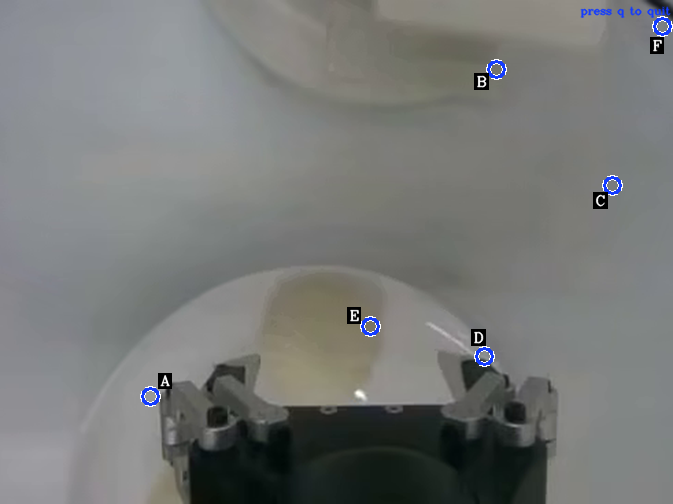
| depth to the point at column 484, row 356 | 336 mm |
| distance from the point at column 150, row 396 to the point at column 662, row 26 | 486 mm |
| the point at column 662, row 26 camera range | 371 mm |
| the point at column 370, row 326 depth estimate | 326 mm |
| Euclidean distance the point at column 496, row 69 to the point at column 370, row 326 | 220 mm |
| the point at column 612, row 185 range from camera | 361 mm |
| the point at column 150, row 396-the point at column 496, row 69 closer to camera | the point at column 150, row 396 |
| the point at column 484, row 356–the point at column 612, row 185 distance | 172 mm |
